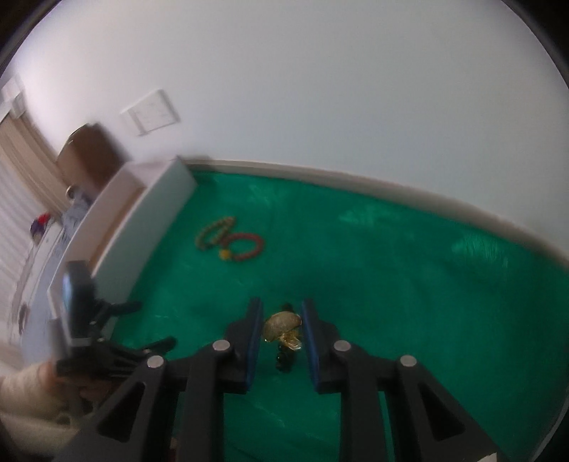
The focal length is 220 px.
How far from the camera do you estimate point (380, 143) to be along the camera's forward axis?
0.265 m

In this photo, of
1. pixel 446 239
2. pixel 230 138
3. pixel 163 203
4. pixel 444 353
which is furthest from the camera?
pixel 163 203

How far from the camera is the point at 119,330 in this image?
0.334m

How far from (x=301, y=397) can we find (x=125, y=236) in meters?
0.408

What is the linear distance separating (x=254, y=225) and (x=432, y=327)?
0.323 meters

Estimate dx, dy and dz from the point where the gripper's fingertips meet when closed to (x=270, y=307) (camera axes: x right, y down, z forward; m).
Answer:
(-0.016, 0.053, 0.167)

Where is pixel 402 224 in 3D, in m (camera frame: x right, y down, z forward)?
(0.186, -0.029, 0.301)

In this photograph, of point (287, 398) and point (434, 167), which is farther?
point (434, 167)

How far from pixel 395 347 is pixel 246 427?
21.8cm

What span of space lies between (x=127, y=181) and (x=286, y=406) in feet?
2.409

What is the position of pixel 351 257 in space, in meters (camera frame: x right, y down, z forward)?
(0.101, 0.021, 0.303)

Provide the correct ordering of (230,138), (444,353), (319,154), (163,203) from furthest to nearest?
1. (163,203)
2. (230,138)
3. (319,154)
4. (444,353)

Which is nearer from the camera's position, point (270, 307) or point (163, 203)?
point (270, 307)

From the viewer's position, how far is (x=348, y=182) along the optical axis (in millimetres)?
339

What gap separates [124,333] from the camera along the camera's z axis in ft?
1.073

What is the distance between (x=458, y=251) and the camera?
0.252m

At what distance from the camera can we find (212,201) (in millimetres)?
446

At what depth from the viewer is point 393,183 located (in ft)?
1.006

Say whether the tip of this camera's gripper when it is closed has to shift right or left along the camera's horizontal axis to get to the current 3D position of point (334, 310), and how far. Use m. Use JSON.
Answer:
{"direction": "right", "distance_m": 0.068}

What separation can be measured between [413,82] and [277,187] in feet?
0.952

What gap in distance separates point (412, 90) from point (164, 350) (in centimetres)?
42.5

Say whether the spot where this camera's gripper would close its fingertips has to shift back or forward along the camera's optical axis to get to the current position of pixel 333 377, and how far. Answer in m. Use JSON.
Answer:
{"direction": "back", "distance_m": 0.067}

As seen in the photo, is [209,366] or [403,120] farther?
[403,120]

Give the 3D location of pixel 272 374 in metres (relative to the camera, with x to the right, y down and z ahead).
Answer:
(-0.011, 0.167, 0.244)

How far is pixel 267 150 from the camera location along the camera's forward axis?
0.377 metres

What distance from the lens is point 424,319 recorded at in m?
0.227

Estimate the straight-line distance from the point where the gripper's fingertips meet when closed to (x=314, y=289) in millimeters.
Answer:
173
